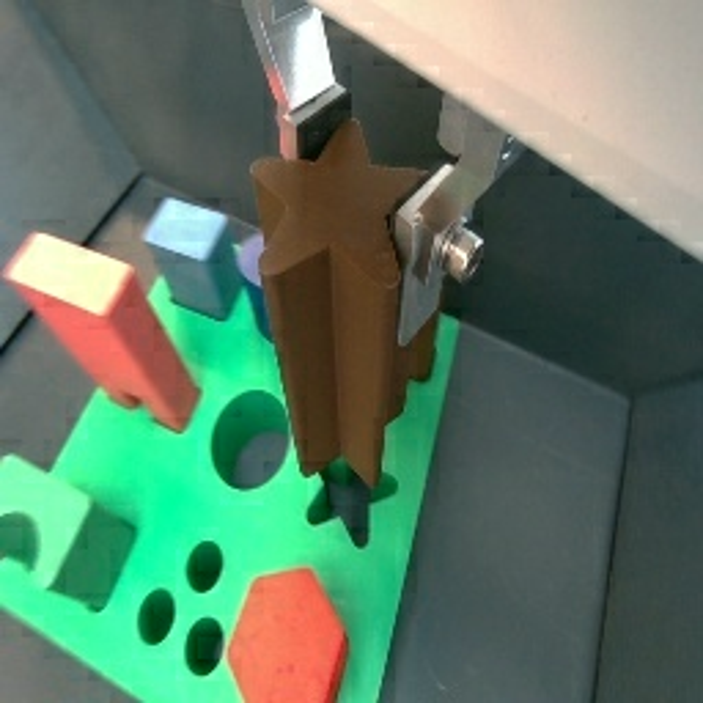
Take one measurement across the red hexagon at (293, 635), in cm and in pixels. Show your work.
Physical size ~ 4.7 cm
Endpoints: (234, 635), (344, 635)
Apparent size = 344 - 234 = 110 px
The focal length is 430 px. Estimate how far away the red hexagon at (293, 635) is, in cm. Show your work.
Distance = focal length * physical size / apparent size = 430 * 4.7 / 110 = 18.4 cm
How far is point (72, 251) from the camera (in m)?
0.215
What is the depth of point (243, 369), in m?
0.298
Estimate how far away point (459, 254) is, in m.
0.106
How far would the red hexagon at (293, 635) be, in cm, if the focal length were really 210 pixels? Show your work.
Distance = focal length * physical size / apparent size = 210 * 4.7 / 110 = 9.0 cm
